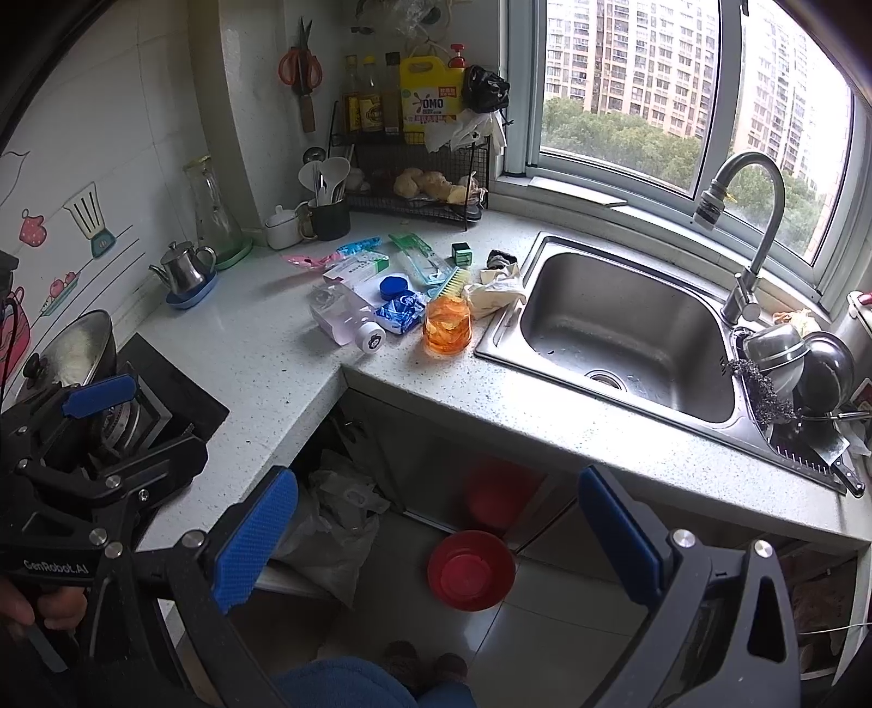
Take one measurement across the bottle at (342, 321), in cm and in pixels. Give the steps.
Real size ≈ 6.7 cm
Endpoints: (329, 335), (364, 300)
Apparent size = √((364 − 329)² + (335 − 300)²) = 49 px
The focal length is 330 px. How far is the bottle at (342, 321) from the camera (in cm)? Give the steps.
Depth = focal length × real size ÷ apparent size = 330 × 6.7 ÷ 49 = 45.1 cm
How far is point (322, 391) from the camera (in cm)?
41.0
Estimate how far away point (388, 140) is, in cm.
64.1
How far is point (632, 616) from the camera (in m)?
0.740
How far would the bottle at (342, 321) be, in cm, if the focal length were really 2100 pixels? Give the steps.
Depth = focal length × real size ÷ apparent size = 2100 × 6.7 ÷ 49 = 287.1 cm
